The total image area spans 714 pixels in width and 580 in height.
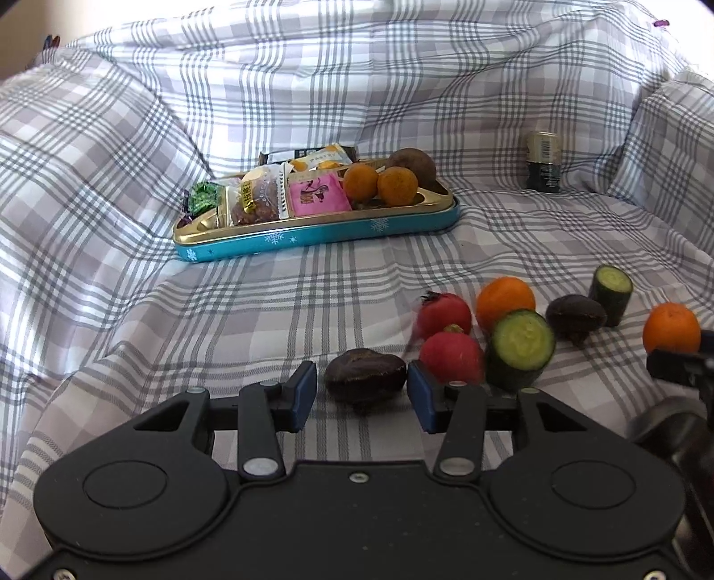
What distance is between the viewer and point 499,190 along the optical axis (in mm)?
444

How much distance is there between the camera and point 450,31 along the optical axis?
1.232 ft

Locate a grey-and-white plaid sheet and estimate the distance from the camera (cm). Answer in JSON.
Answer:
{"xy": [313, 290], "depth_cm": 25.9}

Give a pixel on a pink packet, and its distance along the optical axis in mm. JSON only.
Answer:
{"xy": [318, 194], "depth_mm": 322}

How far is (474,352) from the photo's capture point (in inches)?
6.22

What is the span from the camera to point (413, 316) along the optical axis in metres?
0.225

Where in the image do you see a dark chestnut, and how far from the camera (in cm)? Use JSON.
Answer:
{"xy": [365, 377], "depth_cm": 15.1}

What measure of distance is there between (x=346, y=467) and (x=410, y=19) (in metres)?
0.528

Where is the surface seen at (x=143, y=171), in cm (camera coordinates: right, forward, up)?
(-27.3, 33.5, 15.1)

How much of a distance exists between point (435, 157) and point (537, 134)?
0.168m

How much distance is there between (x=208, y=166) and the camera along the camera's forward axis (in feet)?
1.453

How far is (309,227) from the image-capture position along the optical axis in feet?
0.989

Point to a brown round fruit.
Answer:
(413,166)

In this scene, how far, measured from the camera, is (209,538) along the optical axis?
0.039 meters

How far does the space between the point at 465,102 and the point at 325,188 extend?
281 millimetres

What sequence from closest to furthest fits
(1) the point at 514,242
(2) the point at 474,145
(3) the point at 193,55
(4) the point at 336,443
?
(4) the point at 336,443, (1) the point at 514,242, (3) the point at 193,55, (2) the point at 474,145

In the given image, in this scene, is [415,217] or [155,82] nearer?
[415,217]

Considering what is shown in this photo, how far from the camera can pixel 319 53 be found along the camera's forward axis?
1.305ft

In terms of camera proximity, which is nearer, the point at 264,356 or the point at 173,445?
the point at 173,445

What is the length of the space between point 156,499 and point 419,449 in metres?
0.129

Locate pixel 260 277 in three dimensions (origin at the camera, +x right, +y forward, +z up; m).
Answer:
(-0.086, 0.280, 0.013)

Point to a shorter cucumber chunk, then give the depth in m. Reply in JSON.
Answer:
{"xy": [610, 295], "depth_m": 0.190}
